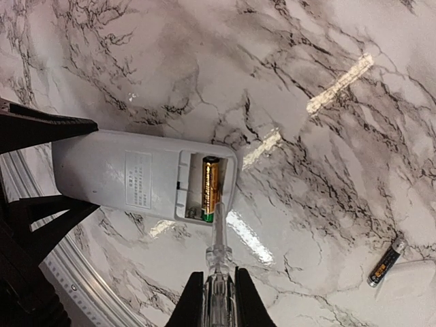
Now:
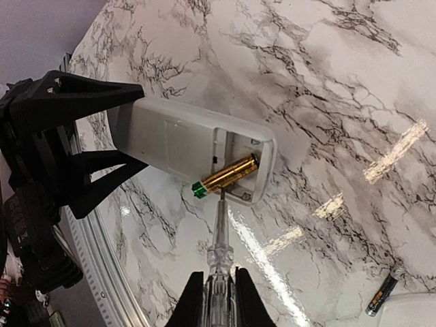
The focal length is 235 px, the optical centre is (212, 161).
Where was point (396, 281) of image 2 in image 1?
[399, 254]
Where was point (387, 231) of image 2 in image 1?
[392, 206]
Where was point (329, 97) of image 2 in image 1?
[333, 51]
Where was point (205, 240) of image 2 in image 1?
[182, 225]
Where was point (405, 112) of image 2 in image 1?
[418, 79]
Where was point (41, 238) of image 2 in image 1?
on the gripper
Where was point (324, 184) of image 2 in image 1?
[327, 157]
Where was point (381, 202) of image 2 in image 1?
[387, 177]
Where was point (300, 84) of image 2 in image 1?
[295, 30]
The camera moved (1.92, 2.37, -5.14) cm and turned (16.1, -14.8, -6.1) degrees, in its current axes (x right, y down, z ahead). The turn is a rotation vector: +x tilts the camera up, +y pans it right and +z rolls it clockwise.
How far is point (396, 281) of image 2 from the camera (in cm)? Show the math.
In image 1: (399, 254)
Lens distortion: too large to triangulate
Depth by eye ≈ 11.0 cm
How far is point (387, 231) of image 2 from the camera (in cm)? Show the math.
In image 1: (392, 206)
Lens distortion: too large to triangulate
Depth by eye ≈ 12.6 cm
